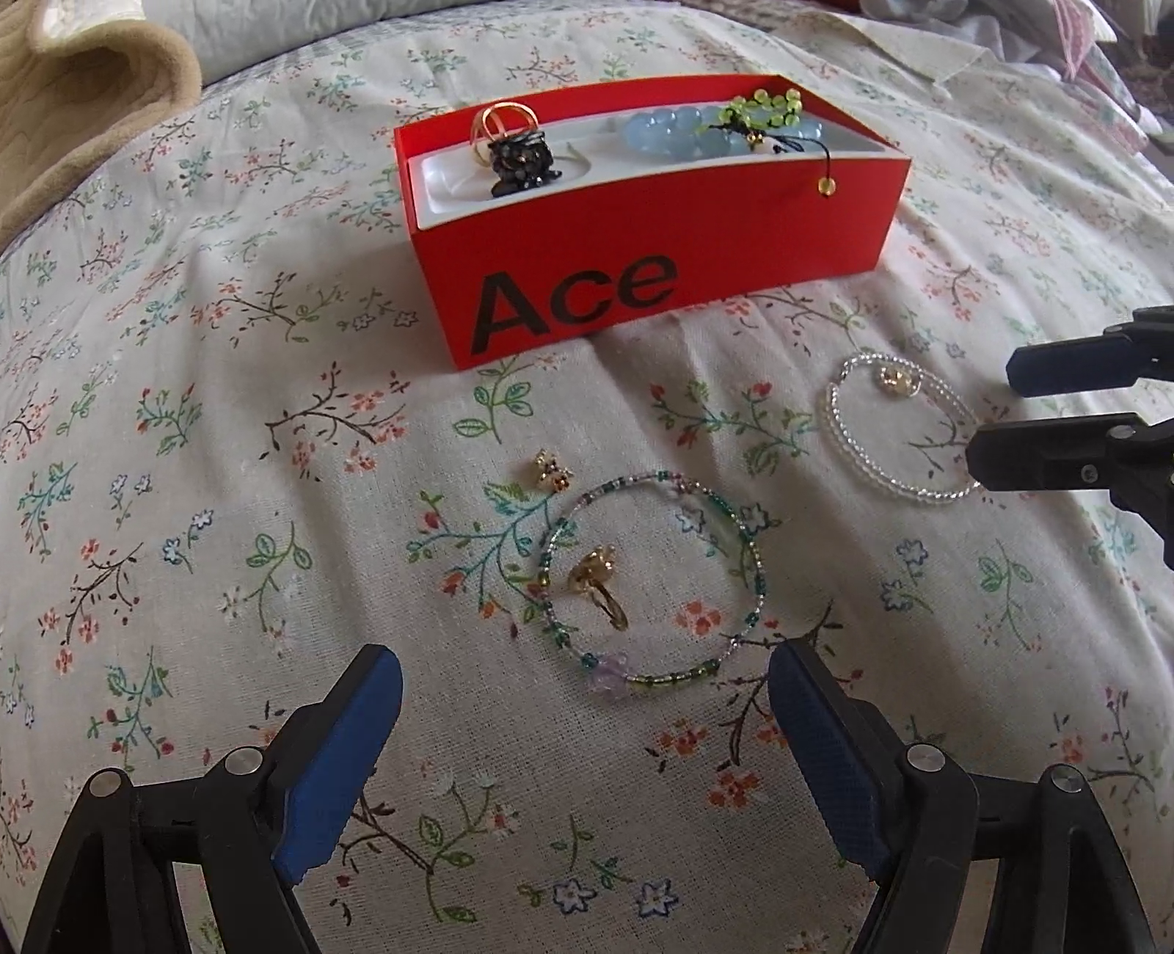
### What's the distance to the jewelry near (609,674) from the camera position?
12.6 centimetres

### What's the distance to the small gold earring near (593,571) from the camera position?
14.1 centimetres

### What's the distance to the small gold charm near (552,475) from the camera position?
15.5 centimetres

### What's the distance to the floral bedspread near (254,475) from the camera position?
15.5 centimetres

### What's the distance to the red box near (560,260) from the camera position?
15.1 centimetres

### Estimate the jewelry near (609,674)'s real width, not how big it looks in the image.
6.0 centimetres

